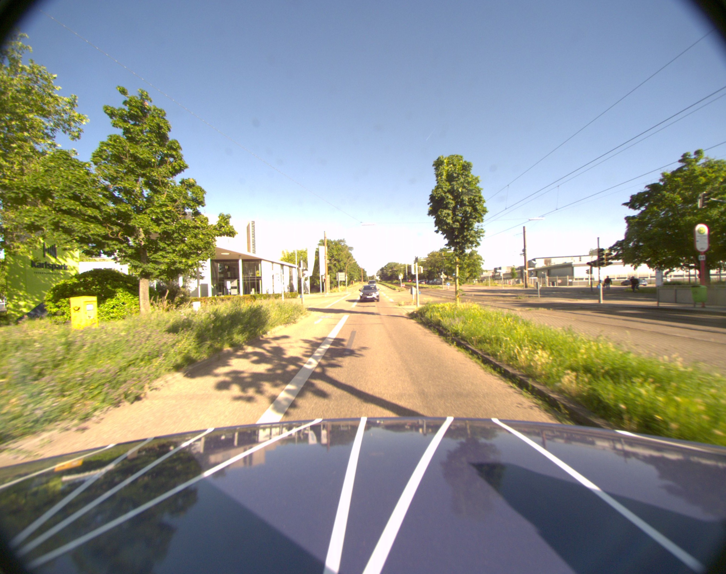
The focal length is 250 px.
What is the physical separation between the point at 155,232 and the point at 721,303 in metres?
24.2

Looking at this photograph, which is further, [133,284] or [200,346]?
[133,284]

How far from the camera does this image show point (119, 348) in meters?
4.09

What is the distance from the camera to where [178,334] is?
514 centimetres

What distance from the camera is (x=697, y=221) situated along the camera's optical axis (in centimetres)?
2080

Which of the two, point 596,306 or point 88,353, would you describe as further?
point 596,306

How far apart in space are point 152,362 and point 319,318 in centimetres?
934

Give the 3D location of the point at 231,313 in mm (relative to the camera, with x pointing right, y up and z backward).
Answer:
(-4014, -722, -7696)

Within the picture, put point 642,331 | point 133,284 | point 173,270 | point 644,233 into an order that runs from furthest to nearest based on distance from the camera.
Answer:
point 644,233
point 133,284
point 173,270
point 642,331

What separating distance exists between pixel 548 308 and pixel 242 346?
15857mm

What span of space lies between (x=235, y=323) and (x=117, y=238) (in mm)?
8924

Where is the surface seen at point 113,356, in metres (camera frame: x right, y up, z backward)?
(-4.00, -1.06, -4.06)

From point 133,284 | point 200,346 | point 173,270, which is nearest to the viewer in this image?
point 200,346

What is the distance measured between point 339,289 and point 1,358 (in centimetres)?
5616

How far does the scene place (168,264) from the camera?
12260mm

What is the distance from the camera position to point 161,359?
431cm

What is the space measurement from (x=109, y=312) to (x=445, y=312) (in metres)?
17.0

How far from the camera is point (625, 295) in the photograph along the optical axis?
959 inches

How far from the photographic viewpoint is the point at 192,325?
6.06m

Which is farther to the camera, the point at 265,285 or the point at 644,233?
the point at 265,285

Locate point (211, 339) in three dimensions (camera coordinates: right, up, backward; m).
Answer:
(-3.79, -1.23, -6.32)

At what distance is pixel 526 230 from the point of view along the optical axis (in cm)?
4559

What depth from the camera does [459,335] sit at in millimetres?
6877
